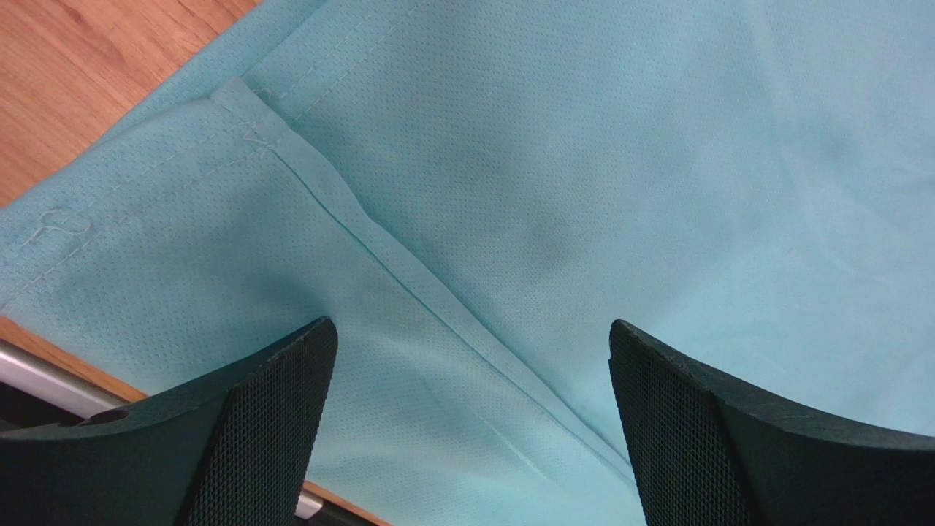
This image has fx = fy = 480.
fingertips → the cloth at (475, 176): 0.048 m
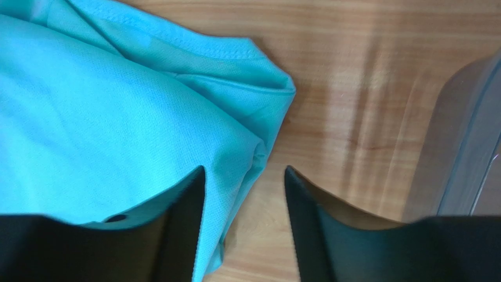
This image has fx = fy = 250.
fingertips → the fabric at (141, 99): 0.086 m
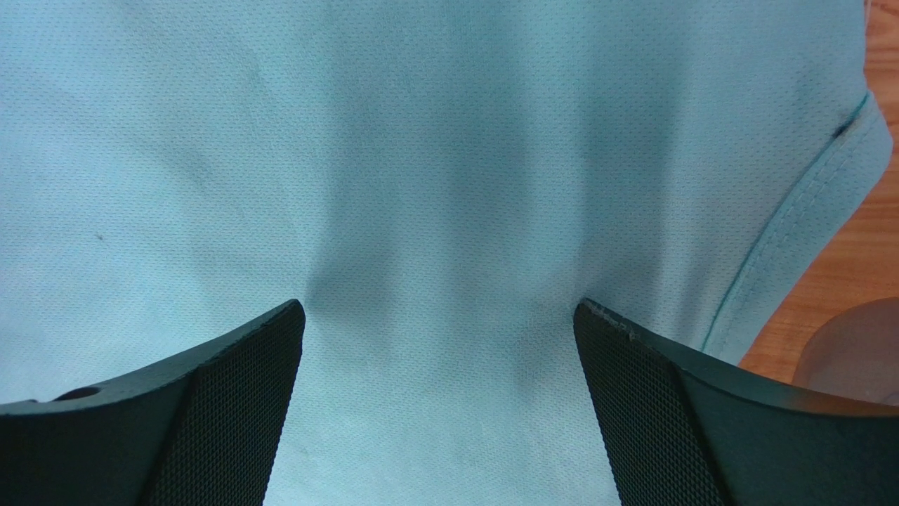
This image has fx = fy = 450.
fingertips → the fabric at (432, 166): 0.045 m
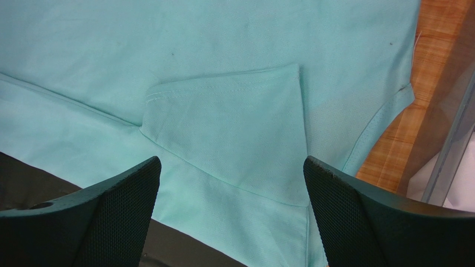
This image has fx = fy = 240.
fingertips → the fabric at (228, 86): 0.118 m
